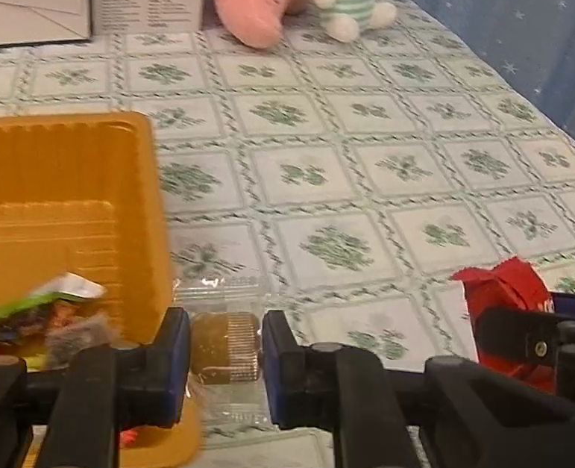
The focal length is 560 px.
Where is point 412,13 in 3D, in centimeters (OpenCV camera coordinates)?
(20.4, -34.3, 82.0)

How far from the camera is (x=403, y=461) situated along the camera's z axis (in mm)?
68

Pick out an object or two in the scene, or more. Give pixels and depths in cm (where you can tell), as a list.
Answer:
- clear-wrapped brown cake (224,350)
- orange tray (4,132): 36.8 cm

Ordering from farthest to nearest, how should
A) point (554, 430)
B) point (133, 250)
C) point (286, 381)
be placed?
point (133, 250) → point (286, 381) → point (554, 430)

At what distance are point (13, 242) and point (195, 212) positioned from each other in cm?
14.2

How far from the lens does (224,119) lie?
1.705 ft

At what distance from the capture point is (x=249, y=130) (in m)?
0.512

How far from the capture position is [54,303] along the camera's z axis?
320mm

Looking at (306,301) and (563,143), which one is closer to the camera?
(306,301)

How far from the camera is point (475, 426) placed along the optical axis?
0.247ft

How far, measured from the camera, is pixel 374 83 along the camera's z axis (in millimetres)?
618

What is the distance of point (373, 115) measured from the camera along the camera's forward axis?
57.0 centimetres

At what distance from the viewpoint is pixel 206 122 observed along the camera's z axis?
0.513 meters

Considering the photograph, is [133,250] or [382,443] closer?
[382,443]

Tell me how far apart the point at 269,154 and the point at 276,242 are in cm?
10.6

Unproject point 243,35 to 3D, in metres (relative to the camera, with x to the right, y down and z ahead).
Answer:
(-0.049, -0.230, 0.618)

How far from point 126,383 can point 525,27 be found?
43.09 inches

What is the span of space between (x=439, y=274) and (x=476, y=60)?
42.2 centimetres
